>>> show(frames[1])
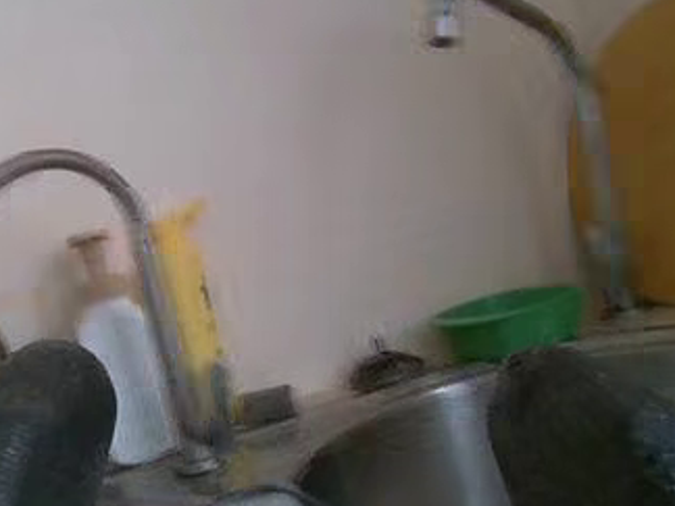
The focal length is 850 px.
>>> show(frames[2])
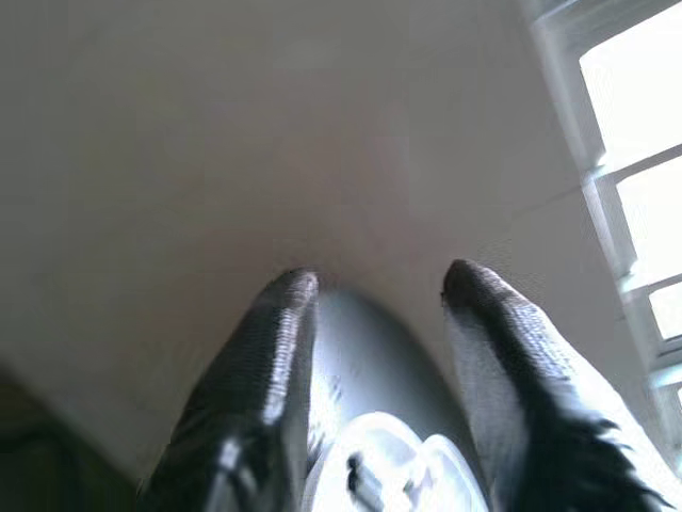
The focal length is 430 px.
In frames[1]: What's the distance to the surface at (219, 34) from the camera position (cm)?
~81 centimeters.
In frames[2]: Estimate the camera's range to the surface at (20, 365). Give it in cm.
~80 centimeters.
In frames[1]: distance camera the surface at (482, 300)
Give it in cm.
~88 centimeters.
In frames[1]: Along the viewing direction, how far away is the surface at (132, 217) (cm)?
~62 centimeters.
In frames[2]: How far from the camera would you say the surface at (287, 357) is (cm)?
~7 centimeters.
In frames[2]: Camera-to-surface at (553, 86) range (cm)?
~46 centimeters.
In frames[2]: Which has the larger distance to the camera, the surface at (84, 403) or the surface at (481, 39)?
The surface at (84, 403).
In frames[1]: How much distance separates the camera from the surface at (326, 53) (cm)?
~85 centimeters.
